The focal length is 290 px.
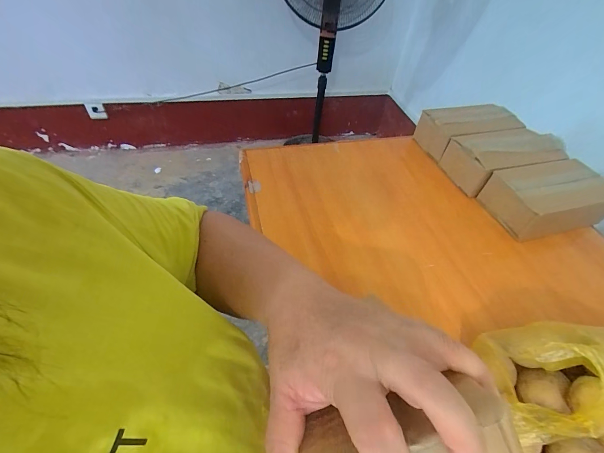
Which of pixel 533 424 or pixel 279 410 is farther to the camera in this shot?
pixel 533 424

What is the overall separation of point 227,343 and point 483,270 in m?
0.419

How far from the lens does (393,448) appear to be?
0.126m

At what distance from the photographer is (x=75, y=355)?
0.163 m

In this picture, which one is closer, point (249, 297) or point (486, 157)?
point (249, 297)

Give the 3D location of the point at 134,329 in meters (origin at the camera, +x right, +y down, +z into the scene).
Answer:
(-0.111, 0.068, 0.191)

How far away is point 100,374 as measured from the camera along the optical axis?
6.57 inches

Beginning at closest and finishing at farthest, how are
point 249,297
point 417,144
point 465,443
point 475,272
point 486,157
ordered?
point 465,443
point 249,297
point 475,272
point 486,157
point 417,144

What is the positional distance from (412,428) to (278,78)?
2.382 m

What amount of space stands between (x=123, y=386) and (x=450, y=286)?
0.443 metres

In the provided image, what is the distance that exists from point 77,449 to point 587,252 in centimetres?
76.2

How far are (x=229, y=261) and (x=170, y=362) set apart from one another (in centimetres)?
9.5

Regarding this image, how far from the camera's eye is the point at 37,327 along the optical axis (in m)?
0.155

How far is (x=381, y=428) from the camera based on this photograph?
0.127 m

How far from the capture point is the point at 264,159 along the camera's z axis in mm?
680

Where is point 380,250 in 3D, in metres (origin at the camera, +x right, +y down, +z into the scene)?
(0.129, 0.039, 0.475)

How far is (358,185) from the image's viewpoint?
62.3 cm

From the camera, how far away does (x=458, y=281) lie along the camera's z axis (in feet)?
1.500

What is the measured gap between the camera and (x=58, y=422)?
0.470 ft

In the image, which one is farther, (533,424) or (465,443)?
(533,424)

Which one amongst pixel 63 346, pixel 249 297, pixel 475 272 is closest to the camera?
pixel 63 346

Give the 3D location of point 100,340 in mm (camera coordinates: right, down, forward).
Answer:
(-122, 69, 174)

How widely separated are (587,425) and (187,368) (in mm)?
329
